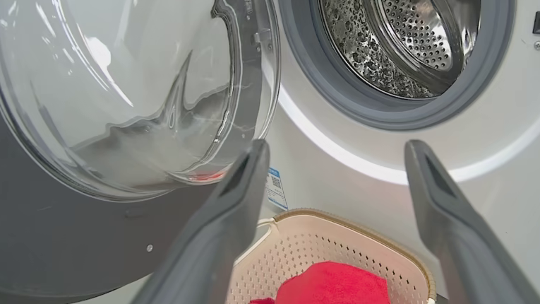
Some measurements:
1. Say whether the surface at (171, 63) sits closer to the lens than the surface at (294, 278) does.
yes
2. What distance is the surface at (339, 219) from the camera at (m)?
0.552 meters
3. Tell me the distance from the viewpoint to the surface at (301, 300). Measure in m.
0.481 meters
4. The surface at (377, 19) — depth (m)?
0.754 meters
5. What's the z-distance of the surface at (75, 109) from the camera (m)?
0.253 meters
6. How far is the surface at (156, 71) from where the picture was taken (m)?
0.281 meters
